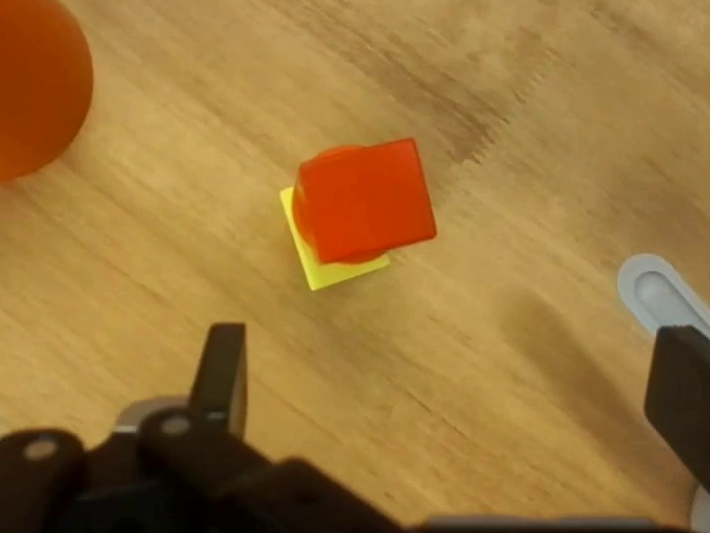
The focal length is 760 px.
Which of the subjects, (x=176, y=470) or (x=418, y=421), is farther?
(x=418, y=421)

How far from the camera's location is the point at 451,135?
0.290 m

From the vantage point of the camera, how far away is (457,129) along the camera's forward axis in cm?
29.0

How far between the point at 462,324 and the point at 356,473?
6.9 centimetres

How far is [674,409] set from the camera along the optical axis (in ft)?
0.506

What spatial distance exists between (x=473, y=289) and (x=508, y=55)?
0.296 feet

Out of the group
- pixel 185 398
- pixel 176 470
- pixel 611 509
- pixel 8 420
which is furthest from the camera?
pixel 611 509

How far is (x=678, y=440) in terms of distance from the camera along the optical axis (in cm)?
15.4

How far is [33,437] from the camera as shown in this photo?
105 mm

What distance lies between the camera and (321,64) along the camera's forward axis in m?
0.284

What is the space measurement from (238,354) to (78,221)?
0.158 m

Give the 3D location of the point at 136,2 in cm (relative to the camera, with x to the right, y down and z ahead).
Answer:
(-8.1, -9.8, 27.7)

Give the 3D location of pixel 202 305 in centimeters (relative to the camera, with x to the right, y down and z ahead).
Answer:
(-5.7, 1.4, 27.9)

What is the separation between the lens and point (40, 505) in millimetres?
93

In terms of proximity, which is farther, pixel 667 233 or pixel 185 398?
pixel 667 233

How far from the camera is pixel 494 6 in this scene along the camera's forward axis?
0.292 metres

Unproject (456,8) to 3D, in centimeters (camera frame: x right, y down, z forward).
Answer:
(3.8, -9.8, 29.0)

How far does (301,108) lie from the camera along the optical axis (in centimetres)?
28.3

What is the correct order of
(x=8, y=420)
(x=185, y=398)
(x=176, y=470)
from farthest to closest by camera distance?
(x=8, y=420)
(x=185, y=398)
(x=176, y=470)

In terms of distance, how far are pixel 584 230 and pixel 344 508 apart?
0.746 ft

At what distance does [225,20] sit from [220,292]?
102mm

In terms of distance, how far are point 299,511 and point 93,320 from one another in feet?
0.678

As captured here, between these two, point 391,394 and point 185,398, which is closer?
point 185,398
